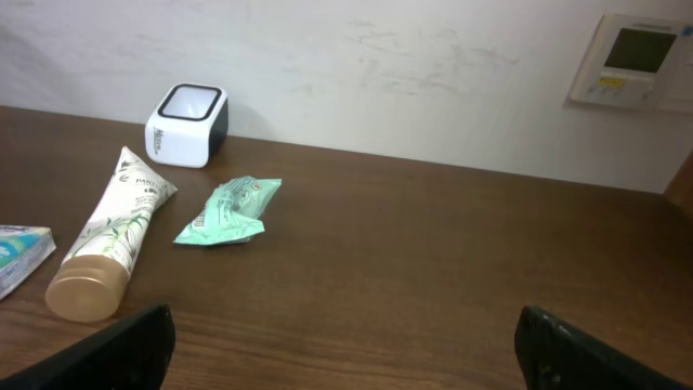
sideways alignment to the gold cap = 19.4 cm left
lateral correction for the green packet = 11.7 cm left
estimated depth of the gold cap = 26.4 cm
